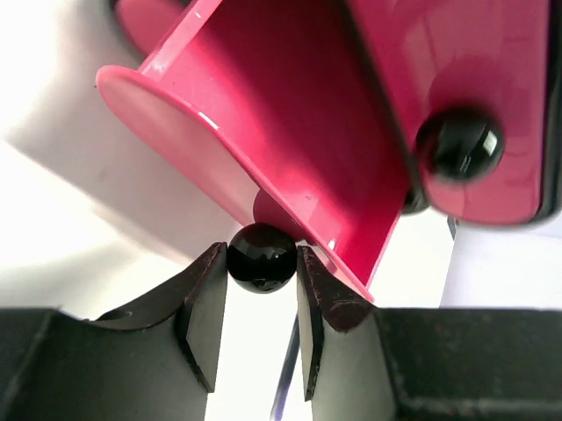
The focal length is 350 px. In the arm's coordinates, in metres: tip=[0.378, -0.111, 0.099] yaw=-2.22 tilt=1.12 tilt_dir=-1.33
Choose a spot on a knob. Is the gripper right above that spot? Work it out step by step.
Knob: pixel (260, 252)
Where the gripper would land: (262, 252)
Offset right in the image ≈ -0.006 m
Offset up in the image ≈ 0.002 m
Image right, in the arm's axes = (cos(yaw), sin(yaw)) = (cos(-2.22), sin(-2.22)) = (-0.605, -0.797)
Image up, in the arm's axes = (-sin(yaw), cos(yaw)) = (0.797, -0.605)
Move = offset right × image right + offset up × image up = -0.006 × (-0.605, -0.797) + 0.002 × (0.797, -0.605) = (0.005, 0.004) m
Target = tip + move = (0.378, -0.111) + (0.005, 0.004) = (0.383, -0.107) m
Length of the move = √(0.005² + 0.004²) = 0.006 m
Lined up (within 0.02 m)? 0.006 < 0.02, so yes
